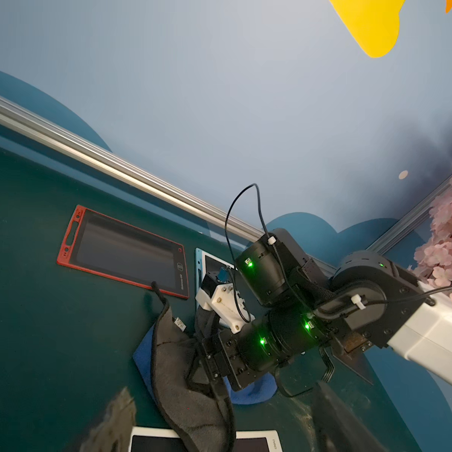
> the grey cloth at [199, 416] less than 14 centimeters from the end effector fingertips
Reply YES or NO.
NO.
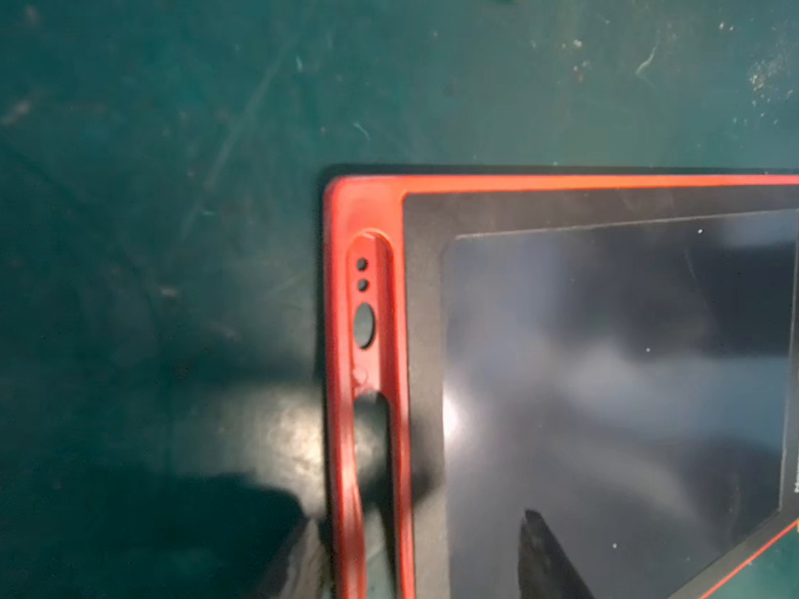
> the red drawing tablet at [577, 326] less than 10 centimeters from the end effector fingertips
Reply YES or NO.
YES.
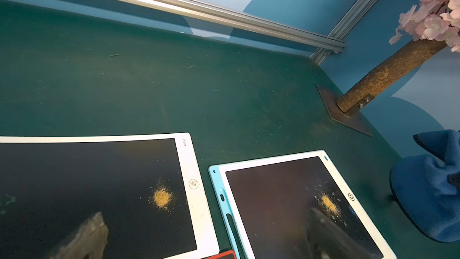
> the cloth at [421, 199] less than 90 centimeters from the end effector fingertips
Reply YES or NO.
YES.
